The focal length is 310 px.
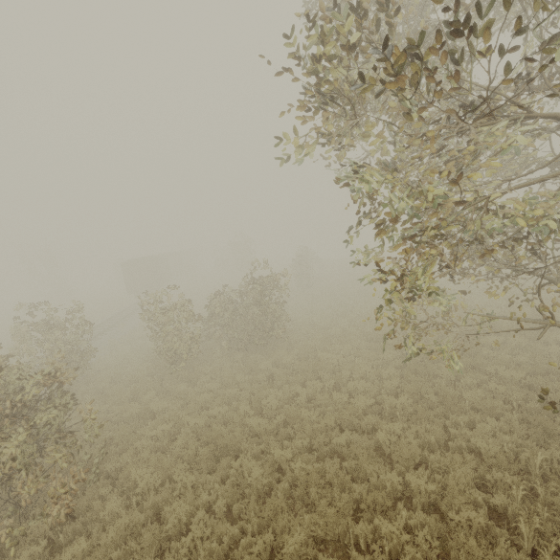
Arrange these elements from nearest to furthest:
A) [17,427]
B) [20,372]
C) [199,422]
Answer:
[17,427]
[20,372]
[199,422]

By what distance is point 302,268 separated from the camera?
2855 centimetres

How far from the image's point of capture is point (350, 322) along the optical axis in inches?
718

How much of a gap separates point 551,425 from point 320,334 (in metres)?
9.89

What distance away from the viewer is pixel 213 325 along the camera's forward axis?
16.7 meters

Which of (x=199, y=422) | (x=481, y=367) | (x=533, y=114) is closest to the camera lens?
(x=533, y=114)

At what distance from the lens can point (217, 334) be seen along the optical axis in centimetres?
1660

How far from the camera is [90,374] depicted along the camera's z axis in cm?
1627

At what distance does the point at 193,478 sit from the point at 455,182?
325 inches

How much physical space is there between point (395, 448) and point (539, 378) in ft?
18.0

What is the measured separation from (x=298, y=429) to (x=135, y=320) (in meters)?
22.0

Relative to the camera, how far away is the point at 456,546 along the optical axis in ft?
18.5

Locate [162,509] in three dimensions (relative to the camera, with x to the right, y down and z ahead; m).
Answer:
(-2.82, 5.51, 7.41)

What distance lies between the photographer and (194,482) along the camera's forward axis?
7.48m

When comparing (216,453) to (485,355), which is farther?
(485,355)

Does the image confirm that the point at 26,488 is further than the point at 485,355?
No

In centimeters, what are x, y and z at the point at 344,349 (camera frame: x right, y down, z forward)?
(299, 327, 1427)

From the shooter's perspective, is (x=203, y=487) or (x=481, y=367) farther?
(x=481, y=367)

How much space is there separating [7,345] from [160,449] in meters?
24.5

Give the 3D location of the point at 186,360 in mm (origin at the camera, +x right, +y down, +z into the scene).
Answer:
(-4390, 3780, 14417)

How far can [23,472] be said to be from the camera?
20.9 ft
